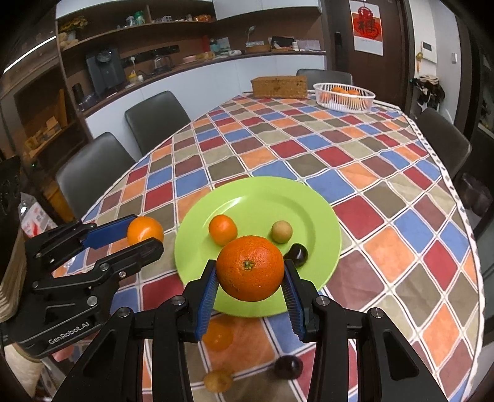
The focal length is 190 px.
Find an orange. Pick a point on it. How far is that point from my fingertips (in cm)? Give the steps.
Where the fingertips would meet: at (251, 265), depth: about 12.9 cm
Orange: at (249, 264), depth: about 9.9 cm
Ahead = object depth - fingertip depth = 9.9 - 12.9 = -3.0 cm
Right of the fingertips: about -0.1 cm
Down from the fingertips: about -0.9 cm
Total distance = sqrt(ahead^2 + right^2 + down^2) = sqrt((-3.0)^2 + (-0.1)^2 + (-0.9)^2) = 3.1 cm
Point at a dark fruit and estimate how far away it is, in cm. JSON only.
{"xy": [289, 367], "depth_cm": 12.7}
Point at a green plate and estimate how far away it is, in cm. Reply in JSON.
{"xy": [254, 203], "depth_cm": 29.5}
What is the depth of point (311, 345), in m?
0.15
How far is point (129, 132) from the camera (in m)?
0.86
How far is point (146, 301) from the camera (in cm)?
21.0
